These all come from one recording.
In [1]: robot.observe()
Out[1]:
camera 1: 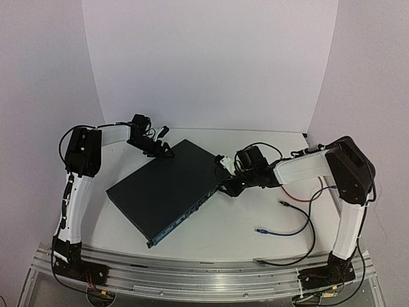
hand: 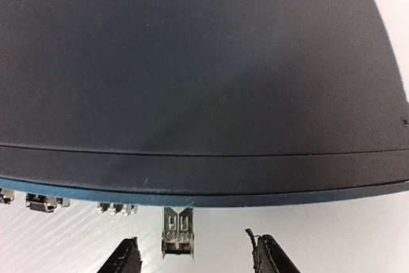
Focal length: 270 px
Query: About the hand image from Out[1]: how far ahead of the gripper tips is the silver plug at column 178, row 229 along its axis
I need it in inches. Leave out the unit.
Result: 0.5
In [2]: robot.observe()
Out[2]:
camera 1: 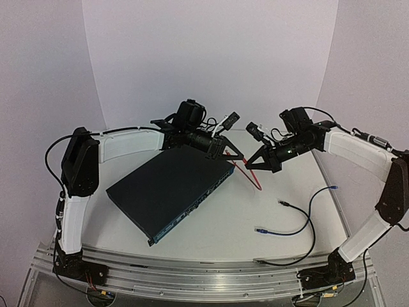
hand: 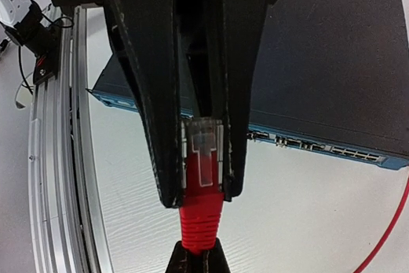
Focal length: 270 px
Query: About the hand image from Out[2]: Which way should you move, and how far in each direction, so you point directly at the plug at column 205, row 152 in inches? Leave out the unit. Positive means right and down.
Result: (+0.1, -1.8)
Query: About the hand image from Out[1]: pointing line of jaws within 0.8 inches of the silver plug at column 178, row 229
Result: yes
